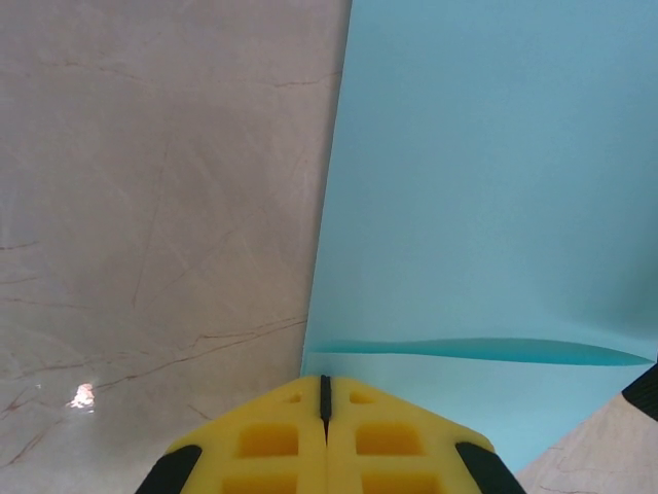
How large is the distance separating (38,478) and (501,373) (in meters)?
0.115

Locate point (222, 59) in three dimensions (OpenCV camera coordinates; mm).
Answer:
(-20, -38, 80)

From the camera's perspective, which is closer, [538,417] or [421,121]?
[421,121]

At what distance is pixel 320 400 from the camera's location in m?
0.078

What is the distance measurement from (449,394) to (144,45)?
0.359ft

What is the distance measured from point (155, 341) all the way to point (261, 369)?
25 mm

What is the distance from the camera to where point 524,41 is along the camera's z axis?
97mm

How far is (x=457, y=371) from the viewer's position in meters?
0.109

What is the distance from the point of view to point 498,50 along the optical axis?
95 mm

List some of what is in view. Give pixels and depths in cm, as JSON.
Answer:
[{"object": "paper", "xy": [483, 206], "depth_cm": 10.1}]

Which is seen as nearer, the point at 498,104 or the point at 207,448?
the point at 207,448

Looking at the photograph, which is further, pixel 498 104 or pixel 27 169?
pixel 498 104

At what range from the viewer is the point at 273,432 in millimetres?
72

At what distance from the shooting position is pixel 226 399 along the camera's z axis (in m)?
0.095

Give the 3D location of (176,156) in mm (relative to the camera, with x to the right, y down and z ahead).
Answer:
(-30, -18, 81)

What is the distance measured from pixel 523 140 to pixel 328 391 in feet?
0.254

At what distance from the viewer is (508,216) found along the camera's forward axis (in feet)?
0.339

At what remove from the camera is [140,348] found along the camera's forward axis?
8.7cm
